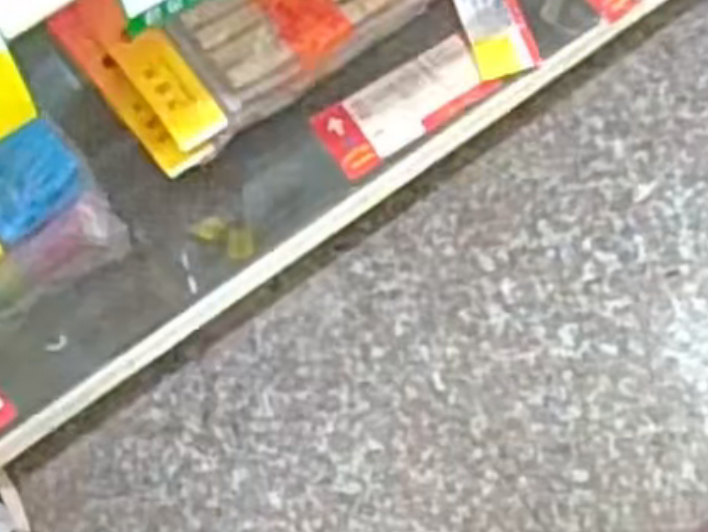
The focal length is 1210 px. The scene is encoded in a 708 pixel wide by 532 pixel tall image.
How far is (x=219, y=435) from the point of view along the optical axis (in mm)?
722

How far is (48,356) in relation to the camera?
63.3cm

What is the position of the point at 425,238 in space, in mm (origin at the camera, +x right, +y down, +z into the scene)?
(44, -17, 764)

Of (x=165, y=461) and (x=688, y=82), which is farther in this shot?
(x=688, y=82)

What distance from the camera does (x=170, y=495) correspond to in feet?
2.325

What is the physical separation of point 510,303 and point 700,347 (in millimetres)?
119

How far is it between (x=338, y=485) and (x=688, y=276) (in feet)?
0.836

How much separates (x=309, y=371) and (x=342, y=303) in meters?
0.047

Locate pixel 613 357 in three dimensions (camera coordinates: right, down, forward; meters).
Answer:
(0.159, 0.056, 0.751)

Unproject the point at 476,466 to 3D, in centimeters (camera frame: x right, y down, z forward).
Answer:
(7.3, 12.0, 72.4)

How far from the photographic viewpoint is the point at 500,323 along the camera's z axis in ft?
2.470

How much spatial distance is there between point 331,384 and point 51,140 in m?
0.237

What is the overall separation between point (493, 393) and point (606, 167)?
0.544 ft

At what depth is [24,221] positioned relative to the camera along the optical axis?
0.599 meters

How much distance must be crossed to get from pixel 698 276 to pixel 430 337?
0.566 feet

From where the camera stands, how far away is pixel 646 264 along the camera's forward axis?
2.516ft

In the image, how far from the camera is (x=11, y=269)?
60.1 cm

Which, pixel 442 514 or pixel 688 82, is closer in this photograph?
pixel 442 514

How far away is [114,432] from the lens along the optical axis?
0.716 meters

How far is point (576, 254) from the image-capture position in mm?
767
